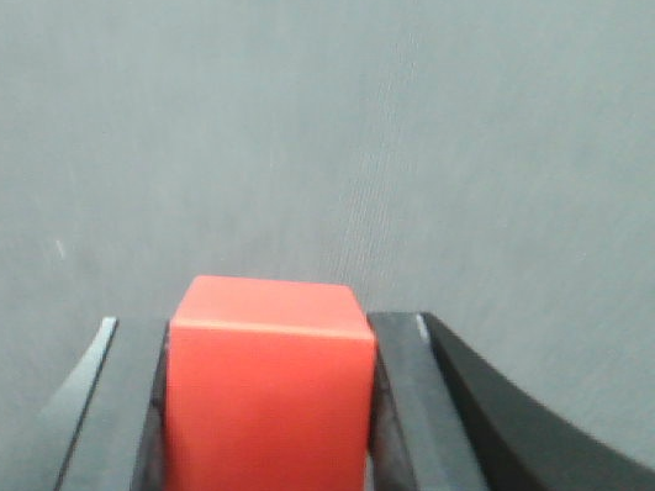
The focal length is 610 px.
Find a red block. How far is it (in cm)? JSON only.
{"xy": [273, 358], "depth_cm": 9.8}
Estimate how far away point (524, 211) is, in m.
0.292
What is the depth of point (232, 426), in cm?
9.9
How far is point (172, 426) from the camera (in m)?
0.098
